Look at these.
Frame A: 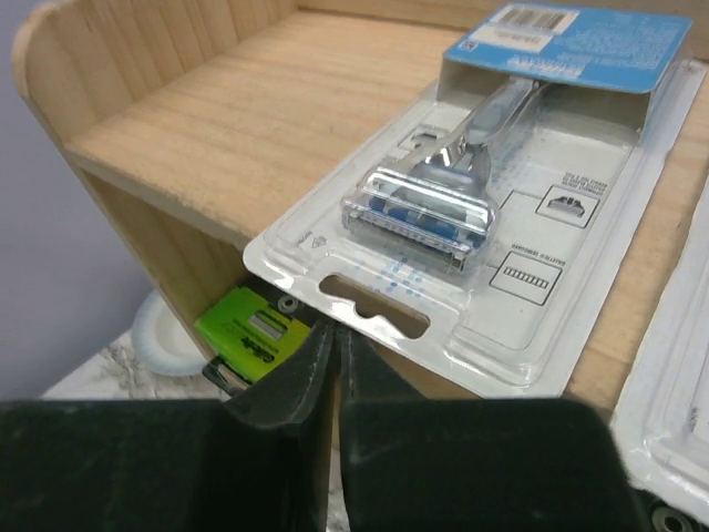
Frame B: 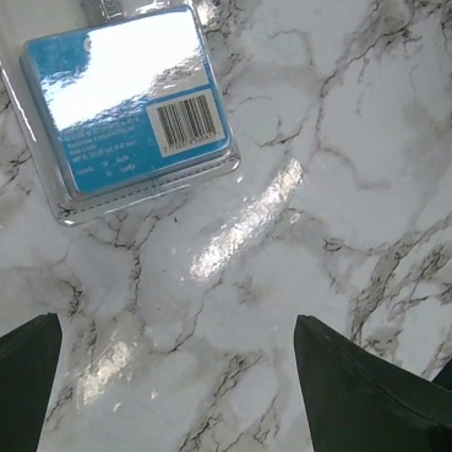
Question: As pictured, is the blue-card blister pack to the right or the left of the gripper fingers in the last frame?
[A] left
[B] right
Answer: [A]

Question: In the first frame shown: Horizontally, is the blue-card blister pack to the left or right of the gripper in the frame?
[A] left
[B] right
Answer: [B]

